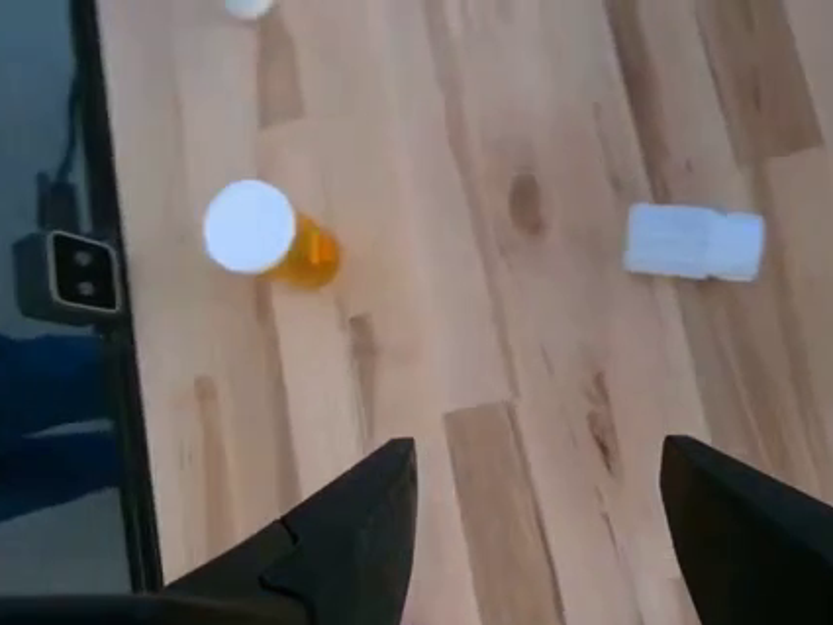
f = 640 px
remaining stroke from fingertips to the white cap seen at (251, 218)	21.0 cm.
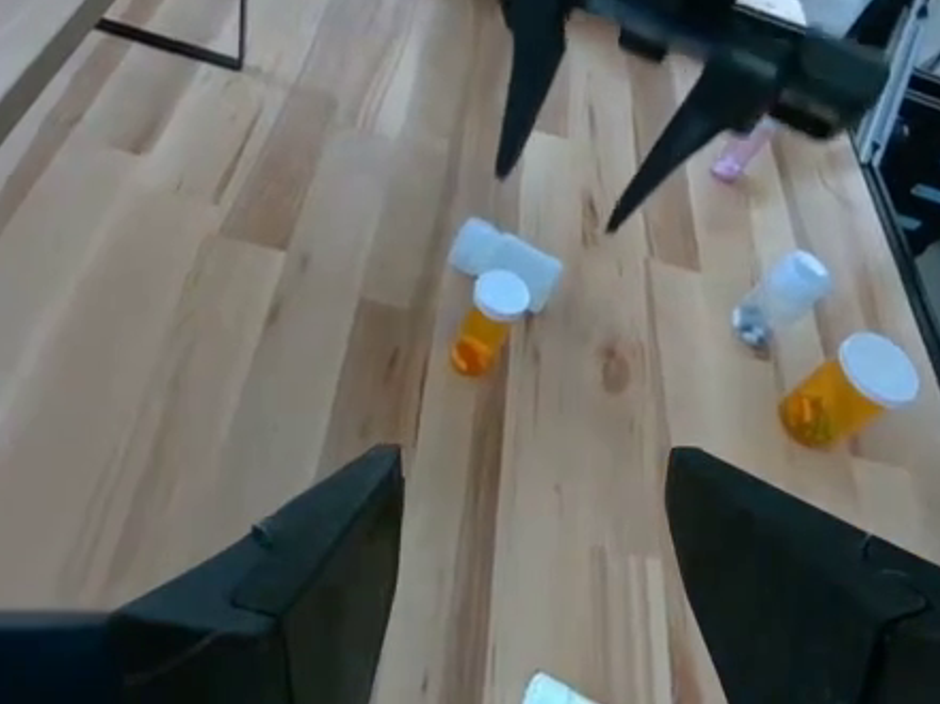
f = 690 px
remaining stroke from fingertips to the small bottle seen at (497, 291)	22.5 cm.
